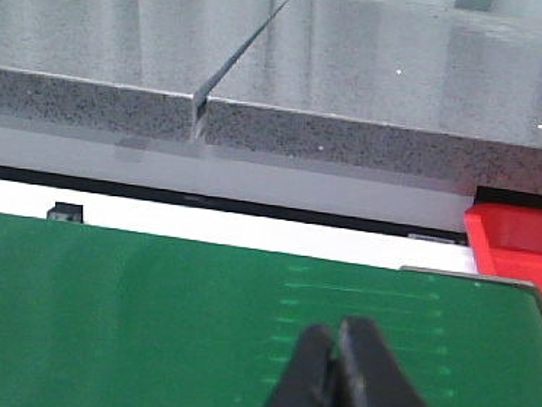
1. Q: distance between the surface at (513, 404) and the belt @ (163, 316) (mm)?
158 millimetres.
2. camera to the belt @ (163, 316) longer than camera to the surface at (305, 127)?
No.
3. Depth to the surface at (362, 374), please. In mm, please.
93 millimetres.
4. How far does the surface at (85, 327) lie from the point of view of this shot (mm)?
319 millimetres.
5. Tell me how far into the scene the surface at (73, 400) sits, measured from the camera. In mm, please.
280 millimetres.
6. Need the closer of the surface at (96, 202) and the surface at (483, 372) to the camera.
The surface at (483, 372).
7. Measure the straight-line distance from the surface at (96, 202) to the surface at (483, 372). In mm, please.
357 millimetres.
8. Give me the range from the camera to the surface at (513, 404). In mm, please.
296 millimetres.
